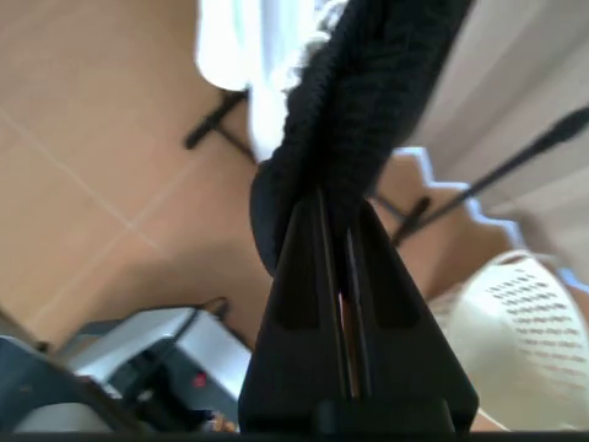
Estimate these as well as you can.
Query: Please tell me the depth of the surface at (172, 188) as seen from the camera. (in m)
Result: 1.36
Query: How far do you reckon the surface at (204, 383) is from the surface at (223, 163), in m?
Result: 0.72
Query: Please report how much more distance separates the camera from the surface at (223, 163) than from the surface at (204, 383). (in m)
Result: 0.41
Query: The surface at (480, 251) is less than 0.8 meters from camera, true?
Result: no
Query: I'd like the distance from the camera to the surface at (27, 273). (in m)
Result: 1.23
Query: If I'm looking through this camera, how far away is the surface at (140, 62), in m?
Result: 1.47
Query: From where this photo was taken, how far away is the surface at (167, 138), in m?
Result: 1.40
